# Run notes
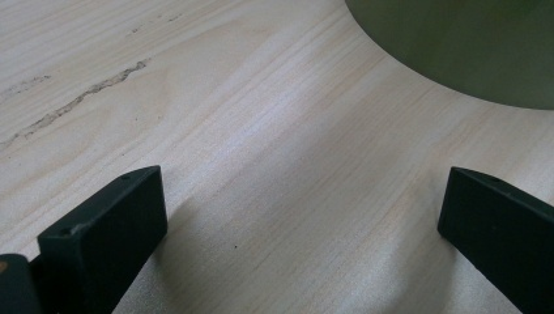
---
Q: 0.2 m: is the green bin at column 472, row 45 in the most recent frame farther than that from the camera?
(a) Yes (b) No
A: b
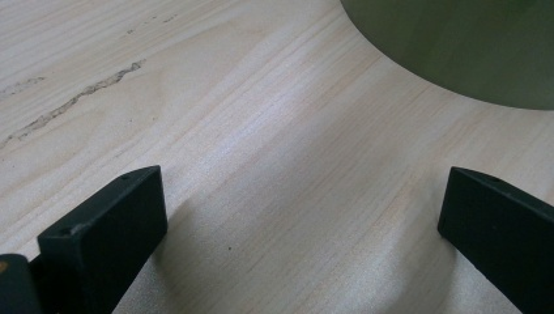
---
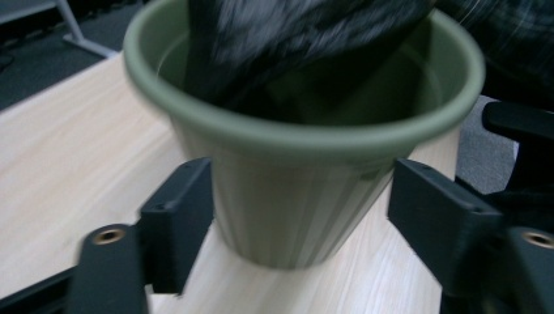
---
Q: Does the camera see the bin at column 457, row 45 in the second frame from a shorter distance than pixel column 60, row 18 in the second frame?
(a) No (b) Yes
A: b
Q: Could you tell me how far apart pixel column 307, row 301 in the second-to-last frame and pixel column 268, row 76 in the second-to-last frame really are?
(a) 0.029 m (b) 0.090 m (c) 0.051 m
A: b
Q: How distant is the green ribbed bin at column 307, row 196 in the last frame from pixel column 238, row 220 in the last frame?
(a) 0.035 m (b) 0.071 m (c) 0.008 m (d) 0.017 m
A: b
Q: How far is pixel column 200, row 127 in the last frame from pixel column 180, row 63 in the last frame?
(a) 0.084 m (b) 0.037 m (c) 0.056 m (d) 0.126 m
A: d
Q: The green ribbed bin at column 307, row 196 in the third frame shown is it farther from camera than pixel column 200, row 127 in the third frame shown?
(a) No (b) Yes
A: b
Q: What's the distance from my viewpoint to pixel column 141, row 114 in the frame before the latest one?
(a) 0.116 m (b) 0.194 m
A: a
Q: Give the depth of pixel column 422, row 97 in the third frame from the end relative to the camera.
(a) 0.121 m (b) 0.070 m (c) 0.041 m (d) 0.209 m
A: a
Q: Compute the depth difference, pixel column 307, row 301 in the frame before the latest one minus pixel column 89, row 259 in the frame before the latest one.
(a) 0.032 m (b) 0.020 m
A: a
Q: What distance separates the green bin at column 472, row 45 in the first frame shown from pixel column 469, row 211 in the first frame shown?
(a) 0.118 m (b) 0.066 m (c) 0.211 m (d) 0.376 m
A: b
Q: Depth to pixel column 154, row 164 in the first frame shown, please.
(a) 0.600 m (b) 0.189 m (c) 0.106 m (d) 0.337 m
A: c
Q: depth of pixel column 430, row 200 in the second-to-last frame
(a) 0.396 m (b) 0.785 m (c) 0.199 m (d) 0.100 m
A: d
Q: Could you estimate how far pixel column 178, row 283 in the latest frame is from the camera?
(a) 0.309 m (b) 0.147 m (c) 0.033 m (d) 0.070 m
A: d
